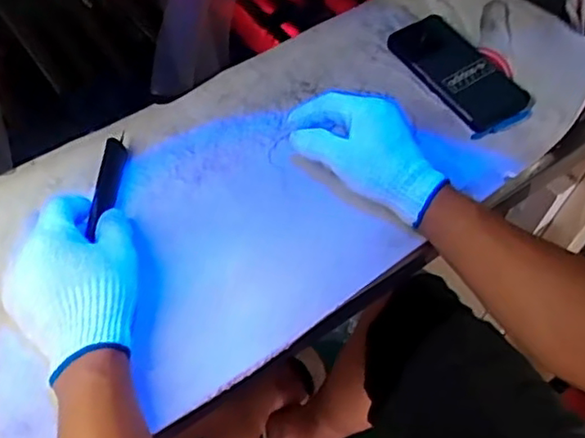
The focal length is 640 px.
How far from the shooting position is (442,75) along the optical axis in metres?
0.730

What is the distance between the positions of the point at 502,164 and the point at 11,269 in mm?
492

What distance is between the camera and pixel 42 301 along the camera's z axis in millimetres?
499

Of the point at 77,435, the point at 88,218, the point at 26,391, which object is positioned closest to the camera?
the point at 77,435

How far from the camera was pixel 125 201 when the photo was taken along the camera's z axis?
0.625 metres

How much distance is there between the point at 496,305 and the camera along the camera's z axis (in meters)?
0.568

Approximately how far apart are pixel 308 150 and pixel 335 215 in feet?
0.233

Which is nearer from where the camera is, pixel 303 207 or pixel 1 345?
pixel 1 345

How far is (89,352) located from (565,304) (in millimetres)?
384

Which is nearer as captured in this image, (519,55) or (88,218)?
(88,218)

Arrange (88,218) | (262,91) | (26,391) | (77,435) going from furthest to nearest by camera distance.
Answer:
(262,91), (88,218), (26,391), (77,435)

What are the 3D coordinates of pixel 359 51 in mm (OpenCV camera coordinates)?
(79, -198, 761)

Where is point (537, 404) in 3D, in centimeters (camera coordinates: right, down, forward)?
(24.9, 18.9, 65.7)

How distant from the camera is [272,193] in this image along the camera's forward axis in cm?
65.4

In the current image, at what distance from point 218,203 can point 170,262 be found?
8.1cm

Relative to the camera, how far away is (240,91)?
2.344 ft

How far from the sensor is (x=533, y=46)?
2.376 feet

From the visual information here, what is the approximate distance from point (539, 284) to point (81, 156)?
44.8 cm

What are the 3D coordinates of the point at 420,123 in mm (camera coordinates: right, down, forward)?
(144, -107, 724)

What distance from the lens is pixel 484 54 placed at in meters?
0.745

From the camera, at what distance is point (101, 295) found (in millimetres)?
500

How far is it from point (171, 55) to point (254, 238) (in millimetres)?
213
